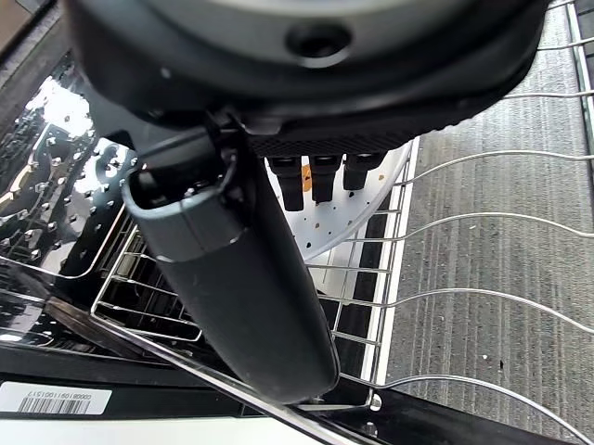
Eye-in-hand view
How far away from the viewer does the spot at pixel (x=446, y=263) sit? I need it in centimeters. 59.5
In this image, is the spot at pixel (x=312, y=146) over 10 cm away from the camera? No.
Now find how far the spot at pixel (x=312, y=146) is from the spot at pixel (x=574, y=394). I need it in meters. 0.599
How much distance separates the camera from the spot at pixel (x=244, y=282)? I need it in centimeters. 6.7
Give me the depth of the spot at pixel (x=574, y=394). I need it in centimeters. 40.9
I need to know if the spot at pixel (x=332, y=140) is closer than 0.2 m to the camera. Yes.
